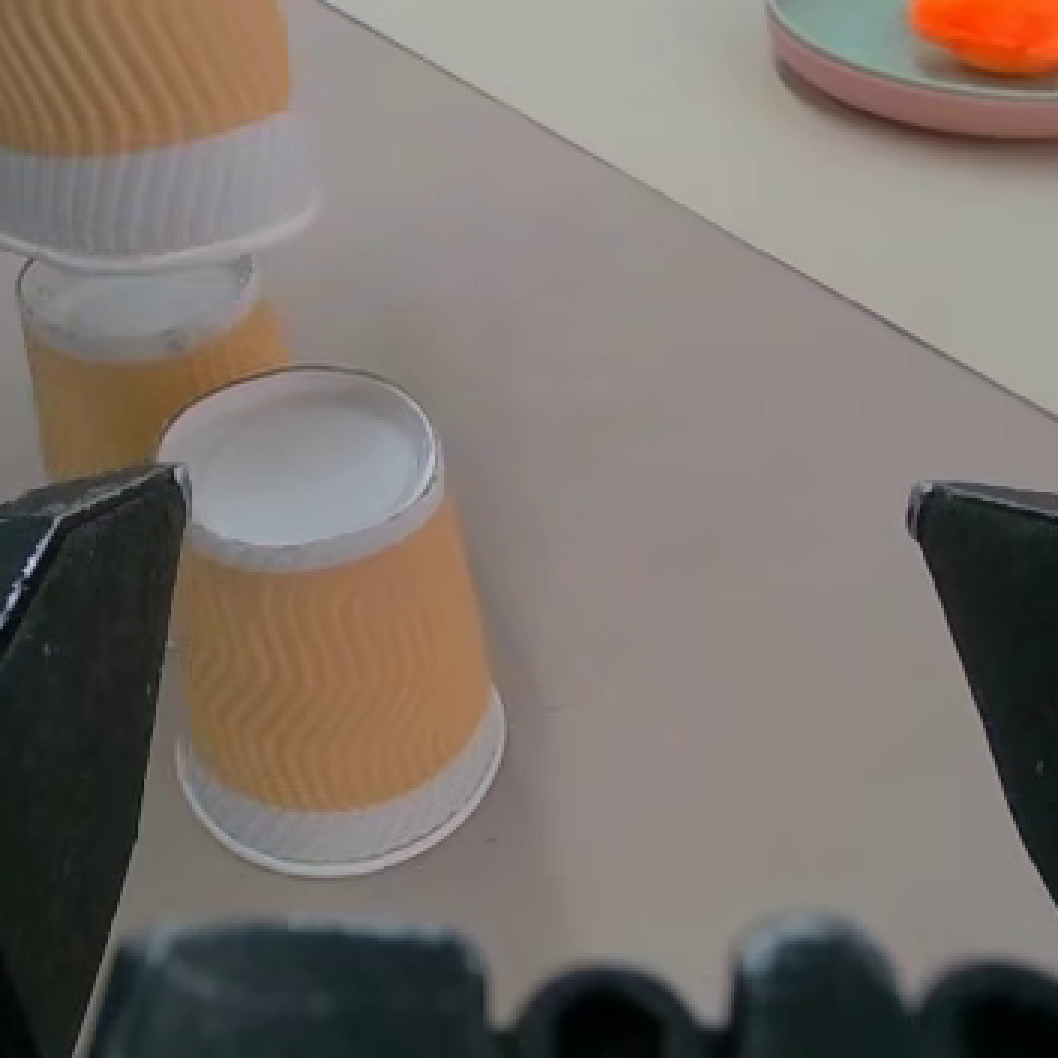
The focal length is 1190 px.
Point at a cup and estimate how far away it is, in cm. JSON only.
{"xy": [343, 741], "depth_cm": 22.0}
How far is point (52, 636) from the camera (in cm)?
7.0
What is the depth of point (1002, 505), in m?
0.089
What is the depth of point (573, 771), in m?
0.265
